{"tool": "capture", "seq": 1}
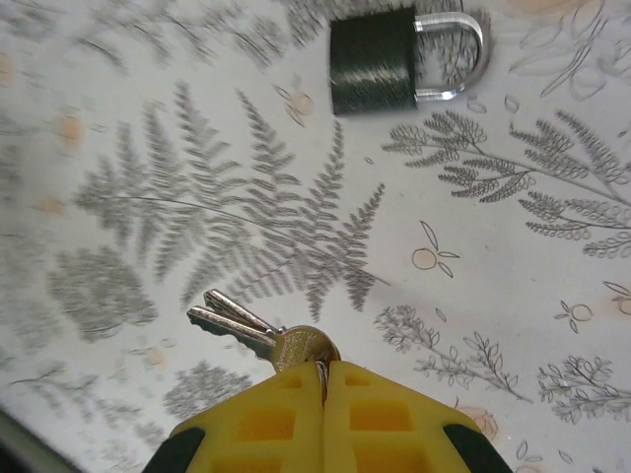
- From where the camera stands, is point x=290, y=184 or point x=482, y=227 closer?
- Point x=482, y=227
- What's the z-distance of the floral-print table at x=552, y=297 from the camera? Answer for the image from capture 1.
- 5.0 in
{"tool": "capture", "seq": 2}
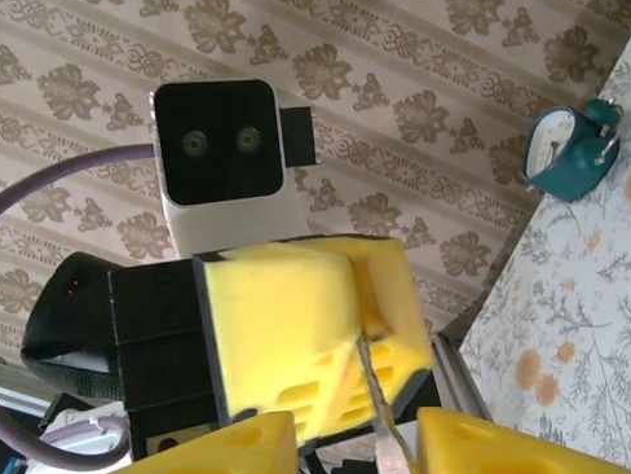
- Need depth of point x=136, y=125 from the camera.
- 25.1 in
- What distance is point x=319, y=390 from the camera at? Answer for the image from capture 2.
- 4.2 in
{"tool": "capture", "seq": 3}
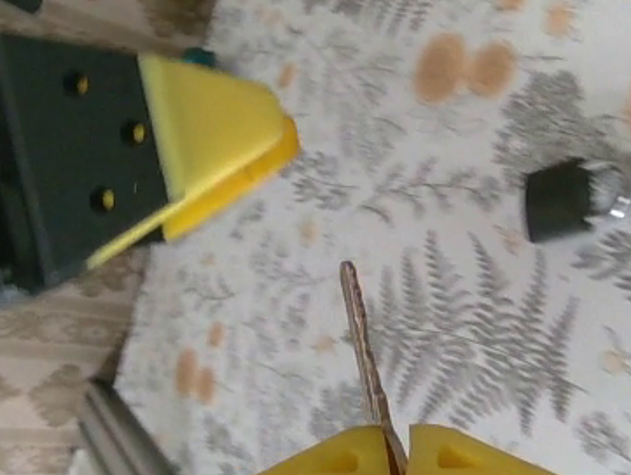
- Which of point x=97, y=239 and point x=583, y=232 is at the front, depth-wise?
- Point x=97, y=239
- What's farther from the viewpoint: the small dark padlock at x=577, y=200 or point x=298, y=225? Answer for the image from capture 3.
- Point x=298, y=225
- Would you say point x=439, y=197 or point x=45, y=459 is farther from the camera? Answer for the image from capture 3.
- Point x=45, y=459
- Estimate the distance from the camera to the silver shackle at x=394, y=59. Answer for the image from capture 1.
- 4.7 in
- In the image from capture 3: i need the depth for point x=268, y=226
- 19.6 in
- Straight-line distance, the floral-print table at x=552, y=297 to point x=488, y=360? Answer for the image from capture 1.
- 1.2 in
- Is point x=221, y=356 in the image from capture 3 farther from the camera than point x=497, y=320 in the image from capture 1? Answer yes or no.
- Yes
